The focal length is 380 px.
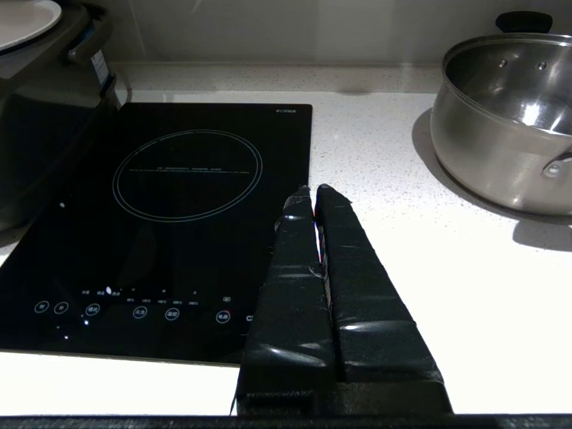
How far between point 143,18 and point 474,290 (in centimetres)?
62.5

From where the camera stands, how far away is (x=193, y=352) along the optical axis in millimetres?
332

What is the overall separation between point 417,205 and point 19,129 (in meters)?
0.441

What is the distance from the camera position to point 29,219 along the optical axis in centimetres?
43.7

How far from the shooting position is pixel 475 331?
1.142 feet

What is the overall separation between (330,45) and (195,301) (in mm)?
474

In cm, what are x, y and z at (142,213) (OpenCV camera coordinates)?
(-16.9, 0.0, 45.3)

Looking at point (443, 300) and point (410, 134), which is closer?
point (443, 300)

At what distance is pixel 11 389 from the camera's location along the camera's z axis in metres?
0.316

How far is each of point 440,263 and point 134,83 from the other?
1.902 ft

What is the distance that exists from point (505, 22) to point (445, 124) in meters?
0.230

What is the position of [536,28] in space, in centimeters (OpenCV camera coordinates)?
(35.4, -26.3, 53.8)

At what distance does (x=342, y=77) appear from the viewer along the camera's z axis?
25.59 inches

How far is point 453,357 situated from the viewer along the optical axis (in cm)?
33.1

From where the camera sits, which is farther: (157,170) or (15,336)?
(157,170)

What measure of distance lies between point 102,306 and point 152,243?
0.084 m

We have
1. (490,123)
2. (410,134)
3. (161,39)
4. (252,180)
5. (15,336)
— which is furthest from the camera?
(161,39)

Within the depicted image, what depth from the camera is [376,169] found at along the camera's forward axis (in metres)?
0.508

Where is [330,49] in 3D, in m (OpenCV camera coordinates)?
(0.074, -0.271, 0.634)

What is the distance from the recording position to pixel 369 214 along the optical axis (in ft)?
1.479

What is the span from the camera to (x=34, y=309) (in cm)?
36.6

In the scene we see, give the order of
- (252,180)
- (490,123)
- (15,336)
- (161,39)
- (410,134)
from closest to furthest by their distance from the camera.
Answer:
(15,336), (490,123), (252,180), (410,134), (161,39)

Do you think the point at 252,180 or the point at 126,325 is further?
the point at 252,180
